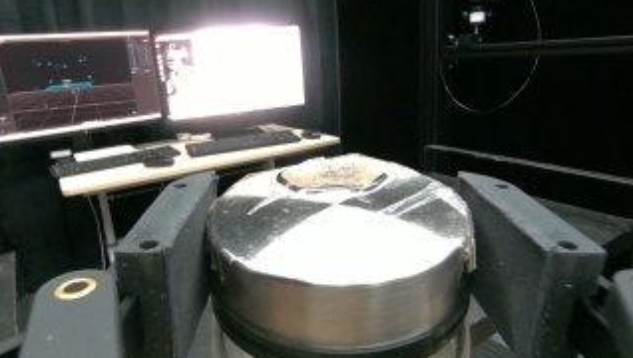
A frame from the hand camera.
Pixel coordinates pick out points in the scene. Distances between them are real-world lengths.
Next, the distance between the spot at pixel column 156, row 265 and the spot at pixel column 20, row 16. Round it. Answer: ~2.1 m
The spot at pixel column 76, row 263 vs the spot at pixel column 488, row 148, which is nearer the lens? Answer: the spot at pixel column 488, row 148
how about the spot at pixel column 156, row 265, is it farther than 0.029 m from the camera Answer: yes
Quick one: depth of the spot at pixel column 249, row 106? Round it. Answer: ~2.1 m
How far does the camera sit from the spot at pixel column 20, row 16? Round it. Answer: ~1.7 m
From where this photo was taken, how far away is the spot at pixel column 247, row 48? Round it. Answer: ~2.0 m
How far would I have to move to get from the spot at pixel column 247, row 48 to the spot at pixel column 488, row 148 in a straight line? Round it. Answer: ~1.2 m
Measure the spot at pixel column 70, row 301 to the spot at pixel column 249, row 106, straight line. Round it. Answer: ~2.0 m
